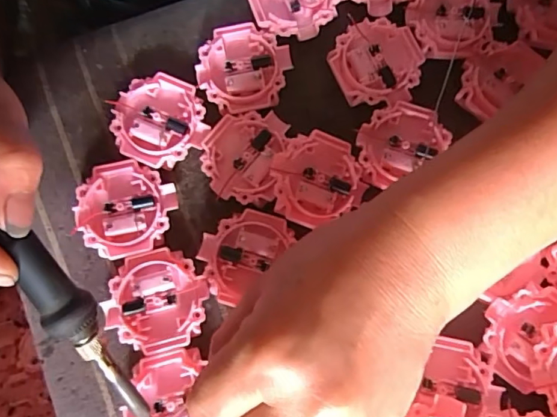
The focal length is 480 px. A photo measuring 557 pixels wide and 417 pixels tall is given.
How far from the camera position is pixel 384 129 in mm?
275

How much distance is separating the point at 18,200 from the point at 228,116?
12.5 centimetres

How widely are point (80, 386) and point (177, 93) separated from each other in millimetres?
172

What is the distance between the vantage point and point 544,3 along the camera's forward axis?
288 millimetres

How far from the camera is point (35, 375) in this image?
0.779 meters

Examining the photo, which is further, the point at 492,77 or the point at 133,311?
the point at 492,77

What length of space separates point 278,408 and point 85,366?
137mm

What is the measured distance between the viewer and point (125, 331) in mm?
253

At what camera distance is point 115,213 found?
26.2 cm

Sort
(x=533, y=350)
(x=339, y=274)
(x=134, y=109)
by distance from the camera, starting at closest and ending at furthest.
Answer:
1. (x=339, y=274)
2. (x=533, y=350)
3. (x=134, y=109)

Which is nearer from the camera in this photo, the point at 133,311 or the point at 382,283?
the point at 382,283

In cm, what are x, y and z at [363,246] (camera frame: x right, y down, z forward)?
(3.4, 1.5, 19.6)

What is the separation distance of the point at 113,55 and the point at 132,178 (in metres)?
0.082

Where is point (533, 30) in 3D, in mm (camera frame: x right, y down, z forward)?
(152, -106, 284)

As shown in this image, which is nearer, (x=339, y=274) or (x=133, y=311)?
(x=339, y=274)

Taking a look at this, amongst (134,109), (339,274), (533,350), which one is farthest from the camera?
(134,109)

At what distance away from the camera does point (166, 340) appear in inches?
9.99

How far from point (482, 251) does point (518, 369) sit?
95mm

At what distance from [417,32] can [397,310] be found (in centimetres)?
17.5

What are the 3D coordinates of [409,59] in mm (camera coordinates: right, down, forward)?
(77, -88, 280)

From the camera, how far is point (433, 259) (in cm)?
19.5

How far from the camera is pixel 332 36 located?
0.285 metres

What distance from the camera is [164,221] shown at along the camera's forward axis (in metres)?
0.264
